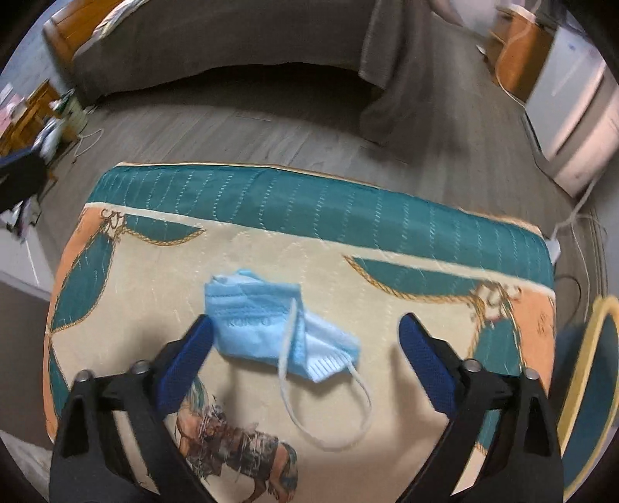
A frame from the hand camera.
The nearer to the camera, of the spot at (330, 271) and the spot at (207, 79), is the spot at (330, 271).
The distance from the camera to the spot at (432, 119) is 21in.
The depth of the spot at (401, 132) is 20in.
